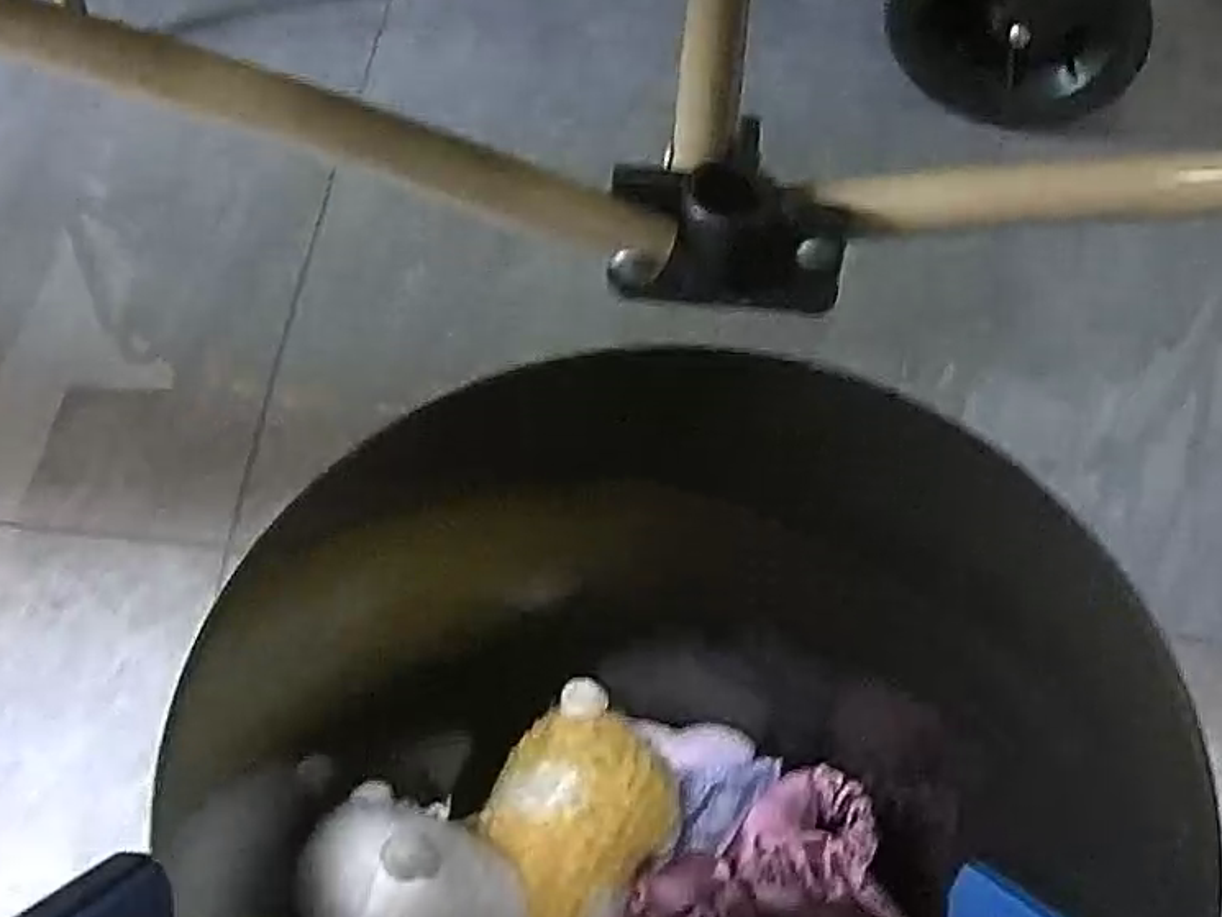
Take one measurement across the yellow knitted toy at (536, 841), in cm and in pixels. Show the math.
Physical size ~ 5.4 cm
Opposite edges: (475, 820), (635, 876)
Size in the image = sqrt((635 - 475)**2 + (876 - 820)**2) = 170 px
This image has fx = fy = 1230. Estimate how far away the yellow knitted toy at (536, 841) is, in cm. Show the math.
Depth = focal length * physical size / size in the image = 1230 * 5.4 / 170 = 39.1 cm
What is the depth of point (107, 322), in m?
0.629
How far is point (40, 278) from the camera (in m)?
0.645
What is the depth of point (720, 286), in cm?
25.1
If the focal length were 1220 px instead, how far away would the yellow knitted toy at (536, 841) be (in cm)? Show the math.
Depth = focal length * physical size / size in the image = 1220 * 5.4 / 170 = 38.8 cm
